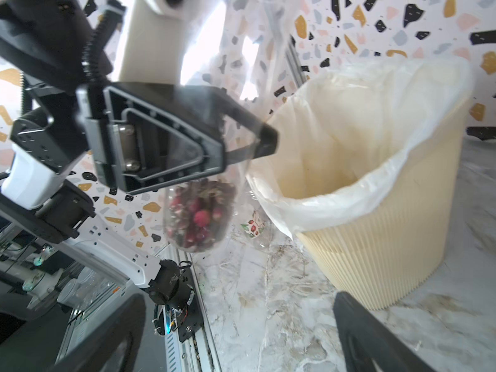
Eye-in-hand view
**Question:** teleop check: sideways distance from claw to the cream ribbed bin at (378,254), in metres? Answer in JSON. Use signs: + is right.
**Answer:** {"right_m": 0.169}

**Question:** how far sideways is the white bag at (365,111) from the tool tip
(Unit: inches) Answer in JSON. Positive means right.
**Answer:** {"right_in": 8.2}

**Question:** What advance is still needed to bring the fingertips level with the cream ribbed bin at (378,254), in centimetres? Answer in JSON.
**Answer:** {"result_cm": 13.3}

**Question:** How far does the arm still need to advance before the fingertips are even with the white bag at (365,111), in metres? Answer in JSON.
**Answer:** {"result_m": 0.306}

